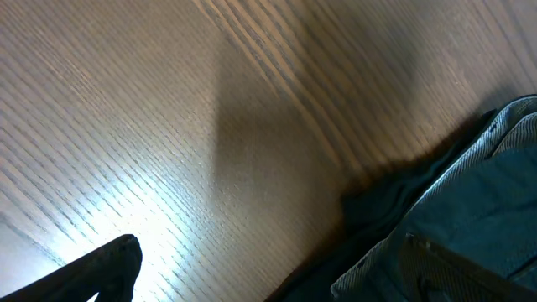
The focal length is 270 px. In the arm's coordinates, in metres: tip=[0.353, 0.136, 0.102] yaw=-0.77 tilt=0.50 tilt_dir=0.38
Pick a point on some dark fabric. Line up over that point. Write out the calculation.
Dark fabric: at (375, 209)
Where the gripper would land: (237, 195)
Error right in the image ≈ 0.114 m
Error up in the image ≈ -0.014 m
Image right, in the arm's axes = (cos(yaw), sin(yaw)) = (cos(-0.77), sin(-0.77)) = (0.718, -0.696)
Image up, in the arm's axes = (-sin(yaw), cos(yaw)) = (0.696, 0.718)
Move = error right × image right + error up × image up = 0.114 × (0.718, -0.696) + (-0.014) × (0.696, 0.718) = (0.072, -0.089) m
Target = tip + move = (0.353, 0.136) + (0.072, -0.089) = (0.425, 0.047) m
Length of the move = √(0.072² + (-0.089)²) = 0.114 m
Lined up already (within 0.02 m)? 0.114 ≥ 0.02, so no
